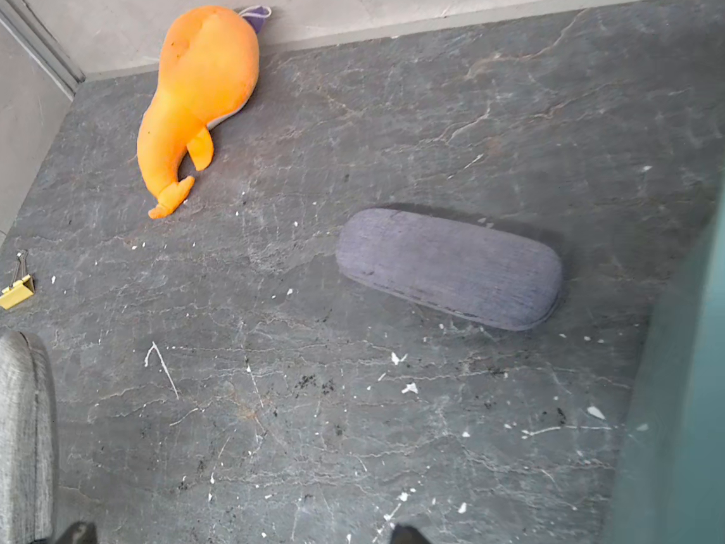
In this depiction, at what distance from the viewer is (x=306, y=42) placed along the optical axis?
1.768ft

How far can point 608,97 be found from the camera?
418 millimetres

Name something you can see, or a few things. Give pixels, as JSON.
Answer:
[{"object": "lilac glasses case", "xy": [448, 270]}]

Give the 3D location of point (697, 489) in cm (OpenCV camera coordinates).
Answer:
(9.0, 5.8, 14.7)

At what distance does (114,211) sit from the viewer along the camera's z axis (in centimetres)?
49.5

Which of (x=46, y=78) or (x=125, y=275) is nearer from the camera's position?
(x=125, y=275)

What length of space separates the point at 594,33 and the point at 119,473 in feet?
1.850

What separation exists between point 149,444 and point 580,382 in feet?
1.137

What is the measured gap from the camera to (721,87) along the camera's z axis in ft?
1.323

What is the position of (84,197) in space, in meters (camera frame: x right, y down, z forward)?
(-0.384, -0.099, 0.520)

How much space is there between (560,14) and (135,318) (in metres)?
0.495

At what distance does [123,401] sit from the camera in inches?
14.95

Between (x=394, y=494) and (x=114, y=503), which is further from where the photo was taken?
(x=114, y=503)

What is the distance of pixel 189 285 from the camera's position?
42.3cm

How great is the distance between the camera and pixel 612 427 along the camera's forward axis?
1.034ft

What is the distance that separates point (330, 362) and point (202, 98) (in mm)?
307

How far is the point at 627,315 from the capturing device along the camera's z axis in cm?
34.3

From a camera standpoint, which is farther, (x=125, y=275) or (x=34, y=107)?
(x=34, y=107)
